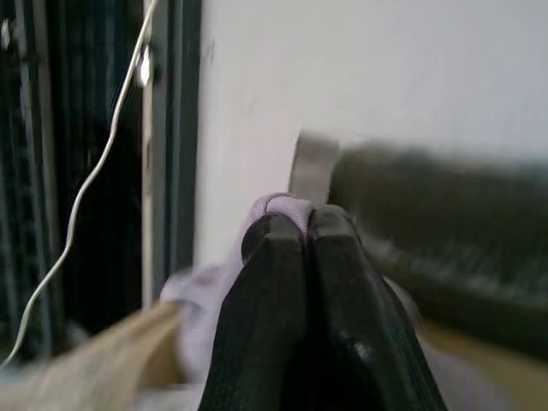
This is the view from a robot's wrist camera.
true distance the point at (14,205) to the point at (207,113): 1030 mm
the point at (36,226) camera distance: 1190 mm
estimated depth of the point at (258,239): 75 mm
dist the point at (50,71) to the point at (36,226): 521 mm
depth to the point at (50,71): 1116 mm
